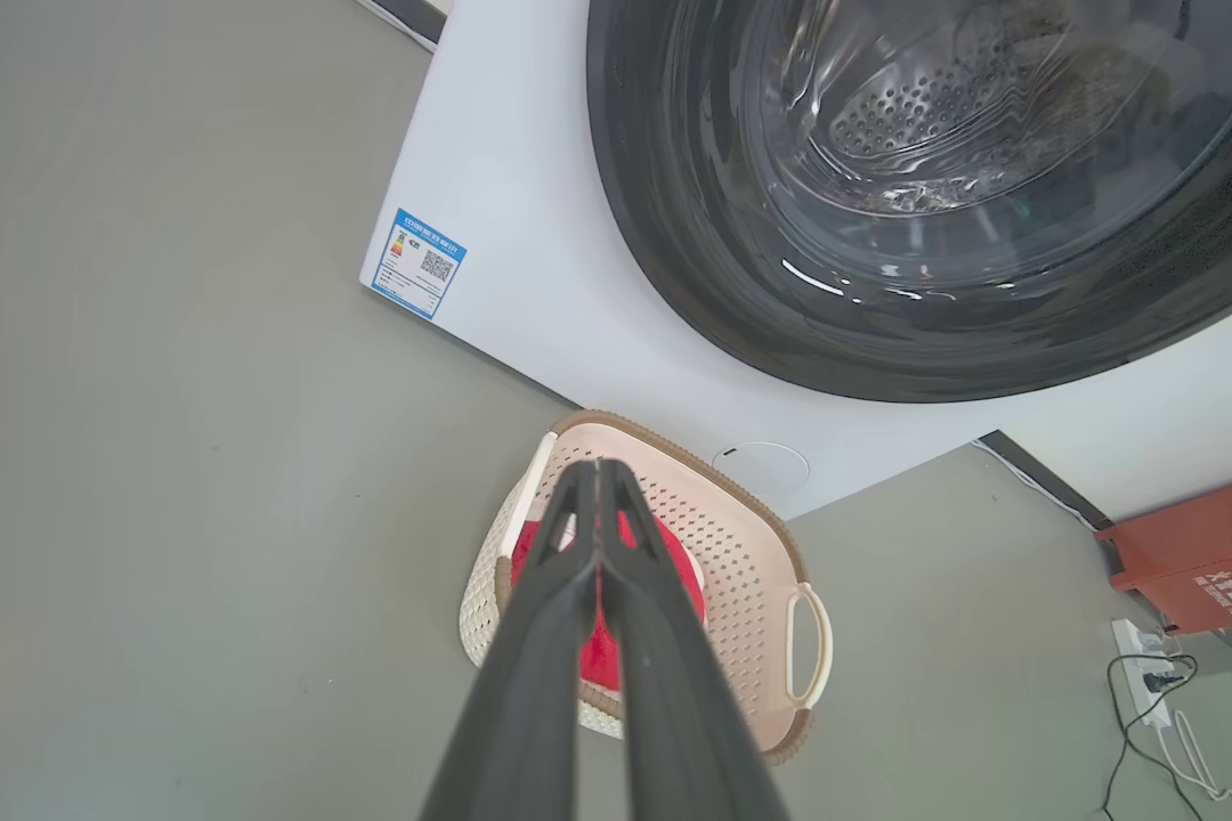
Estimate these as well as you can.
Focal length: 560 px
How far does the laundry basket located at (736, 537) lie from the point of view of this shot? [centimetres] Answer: In camera coordinates, the laundry basket located at (736, 537) has a depth of 56.6 cm.
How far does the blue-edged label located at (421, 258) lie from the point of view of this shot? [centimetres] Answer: In camera coordinates, the blue-edged label located at (421, 258) has a depth of 52.6 cm.
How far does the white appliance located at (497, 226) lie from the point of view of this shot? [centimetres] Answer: In camera coordinates, the white appliance located at (497, 226) has a depth of 48.2 cm.
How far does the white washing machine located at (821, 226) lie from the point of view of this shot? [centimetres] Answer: In camera coordinates, the white washing machine located at (821, 226) has a depth of 43.1 cm.
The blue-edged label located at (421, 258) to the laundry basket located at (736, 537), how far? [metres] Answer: The vector from the blue-edged label located at (421, 258) to the laundry basket located at (736, 537) has a length of 0.412 m.
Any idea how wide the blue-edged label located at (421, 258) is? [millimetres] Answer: The blue-edged label located at (421, 258) has a width of 68 mm.
